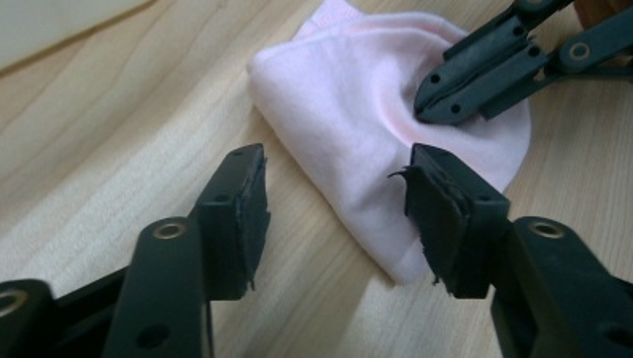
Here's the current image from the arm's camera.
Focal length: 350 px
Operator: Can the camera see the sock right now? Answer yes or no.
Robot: yes
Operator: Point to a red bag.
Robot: red bag not visible
